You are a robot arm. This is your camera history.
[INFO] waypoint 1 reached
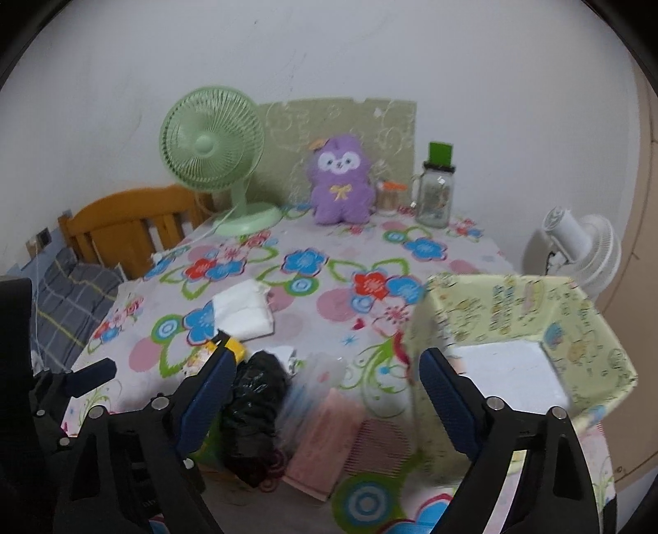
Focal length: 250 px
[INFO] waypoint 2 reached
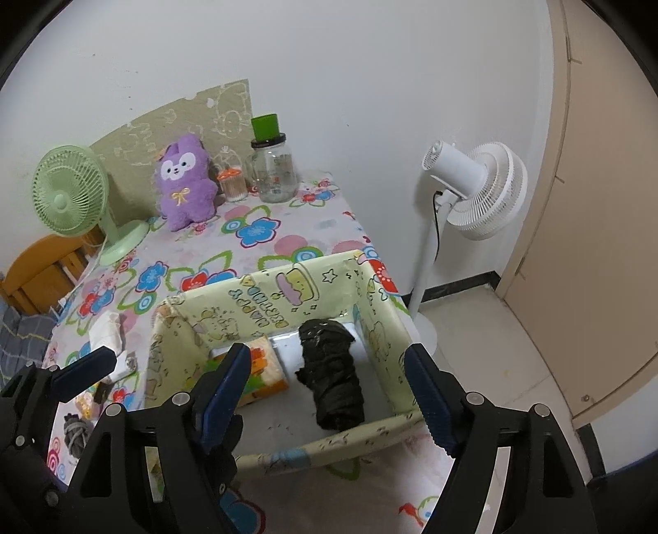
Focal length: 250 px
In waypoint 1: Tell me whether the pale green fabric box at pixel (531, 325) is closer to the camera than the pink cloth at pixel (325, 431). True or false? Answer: False
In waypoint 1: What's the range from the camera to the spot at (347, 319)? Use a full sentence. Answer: Seen from the camera, the spot at (347, 319) lies at a depth of 30.3 centimeters.
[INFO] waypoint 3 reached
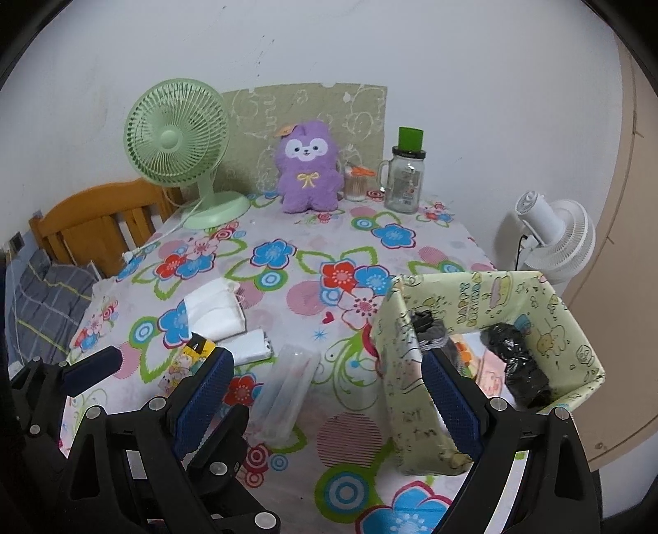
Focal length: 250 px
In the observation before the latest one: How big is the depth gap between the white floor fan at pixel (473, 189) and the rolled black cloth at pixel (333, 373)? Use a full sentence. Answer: The additional distance from the camera to the white floor fan at pixel (473, 189), beyond the rolled black cloth at pixel (333, 373), is 31.7 centimeters.
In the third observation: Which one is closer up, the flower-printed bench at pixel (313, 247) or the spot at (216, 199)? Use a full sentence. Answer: Of the flower-printed bench at pixel (313, 247) and the spot at (216, 199), nearest the camera position is the flower-printed bench at pixel (313, 247).
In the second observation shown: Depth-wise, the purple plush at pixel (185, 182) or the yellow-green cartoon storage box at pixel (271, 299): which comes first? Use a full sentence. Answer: Between the yellow-green cartoon storage box at pixel (271, 299) and the purple plush at pixel (185, 182), the nearer to the camera turns out to be the yellow-green cartoon storage box.
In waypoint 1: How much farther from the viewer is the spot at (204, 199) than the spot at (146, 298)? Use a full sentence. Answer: The depth gap between the spot at (146, 298) and the farther spot at (204, 199) is 28.2 centimeters.
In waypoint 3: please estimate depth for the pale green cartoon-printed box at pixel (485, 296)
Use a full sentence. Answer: Relative to the camera, the pale green cartoon-printed box at pixel (485, 296) sits at a depth of 22.4 centimeters.
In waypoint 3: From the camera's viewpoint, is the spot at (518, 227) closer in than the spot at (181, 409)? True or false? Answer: False
